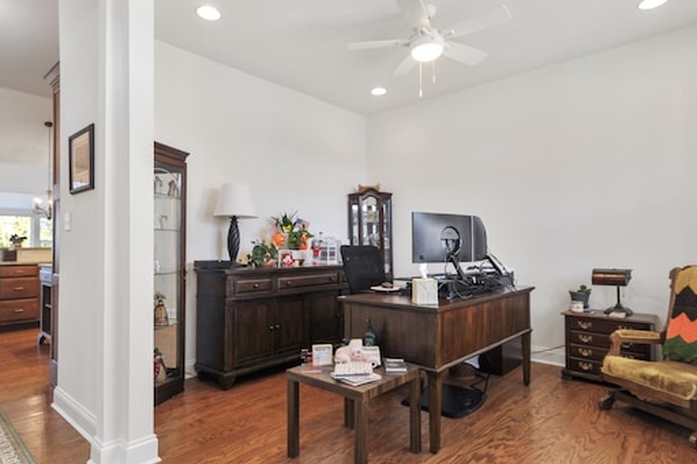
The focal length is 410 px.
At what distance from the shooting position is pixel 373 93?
4.81m

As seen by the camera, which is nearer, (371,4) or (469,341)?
(469,341)

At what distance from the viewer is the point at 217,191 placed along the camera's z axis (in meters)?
3.90

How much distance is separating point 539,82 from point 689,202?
1.72 m

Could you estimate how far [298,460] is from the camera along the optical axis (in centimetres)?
216

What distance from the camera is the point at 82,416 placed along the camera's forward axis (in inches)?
95.2

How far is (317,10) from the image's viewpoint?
3.14 meters

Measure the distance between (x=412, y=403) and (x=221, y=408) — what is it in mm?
1421

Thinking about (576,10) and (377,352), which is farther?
(576,10)

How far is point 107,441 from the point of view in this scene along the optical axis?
2056 millimetres

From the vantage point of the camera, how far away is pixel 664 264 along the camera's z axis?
351 cm

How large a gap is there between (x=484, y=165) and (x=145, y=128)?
3.51 metres

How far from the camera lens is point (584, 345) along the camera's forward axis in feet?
11.6

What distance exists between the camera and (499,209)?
4.44m

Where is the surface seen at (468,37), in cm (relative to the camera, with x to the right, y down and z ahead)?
(102, -165, 359)

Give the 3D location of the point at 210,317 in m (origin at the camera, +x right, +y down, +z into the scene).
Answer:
(-1.16, 0.72, 3.43)

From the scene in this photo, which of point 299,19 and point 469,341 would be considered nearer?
point 469,341

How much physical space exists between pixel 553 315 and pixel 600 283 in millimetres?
695

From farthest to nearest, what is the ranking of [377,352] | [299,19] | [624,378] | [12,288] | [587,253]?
[12,288], [587,253], [299,19], [624,378], [377,352]

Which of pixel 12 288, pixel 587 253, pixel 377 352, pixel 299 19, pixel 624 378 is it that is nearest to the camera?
pixel 377 352

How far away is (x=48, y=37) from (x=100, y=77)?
2.19 m

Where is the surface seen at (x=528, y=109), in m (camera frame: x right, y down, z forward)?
(1.83, -1.24, 4.28)

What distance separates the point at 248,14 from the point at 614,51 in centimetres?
321
